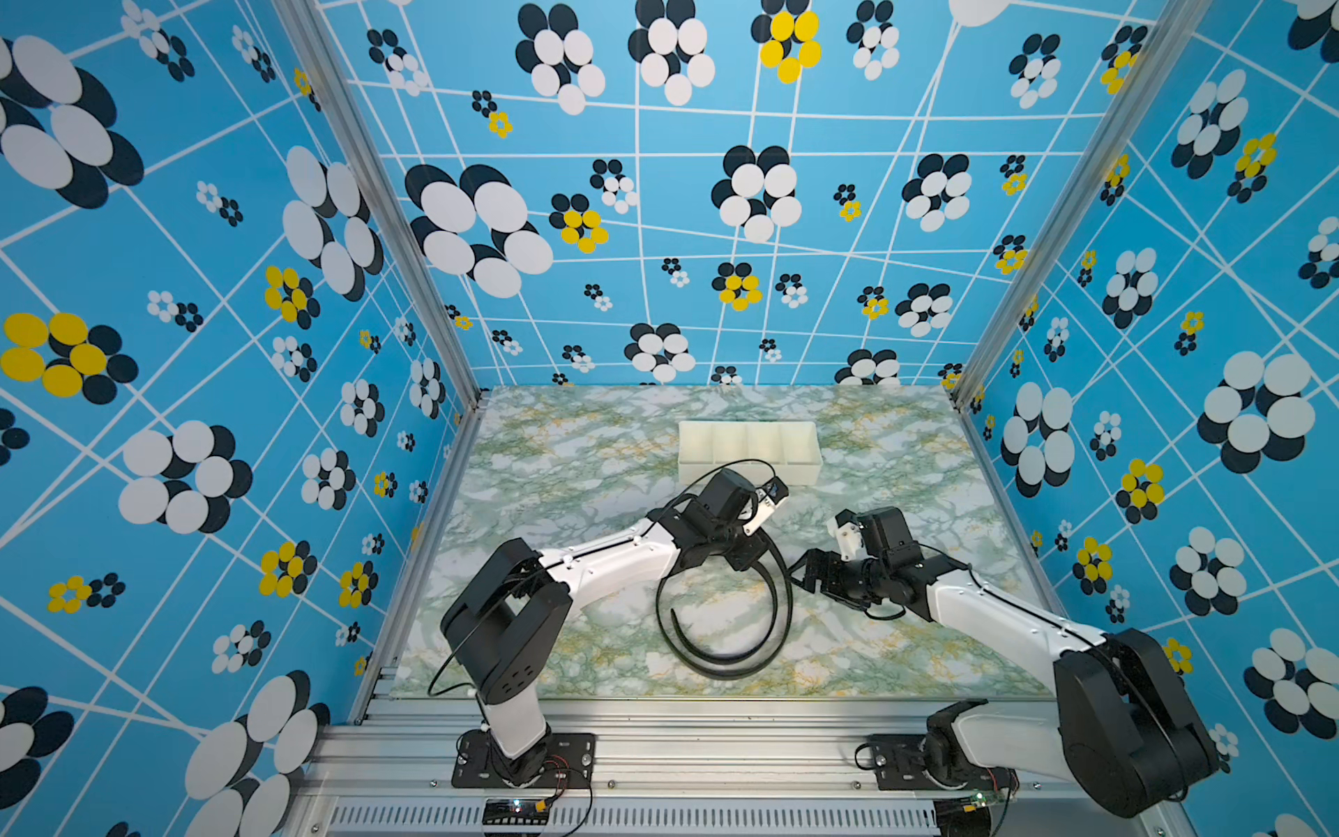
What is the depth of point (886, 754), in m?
0.752
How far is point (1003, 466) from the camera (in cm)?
112.0
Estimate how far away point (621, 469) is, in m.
1.105
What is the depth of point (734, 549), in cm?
77.2
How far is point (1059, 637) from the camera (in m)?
0.478
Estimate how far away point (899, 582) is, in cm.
65.4
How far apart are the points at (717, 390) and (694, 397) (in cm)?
6.2
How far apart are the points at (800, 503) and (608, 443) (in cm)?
43.4
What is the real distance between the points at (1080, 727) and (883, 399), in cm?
87.3
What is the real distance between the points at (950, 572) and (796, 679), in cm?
33.5
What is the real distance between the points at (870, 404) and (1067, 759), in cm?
84.7
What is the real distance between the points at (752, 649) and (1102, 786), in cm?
47.2
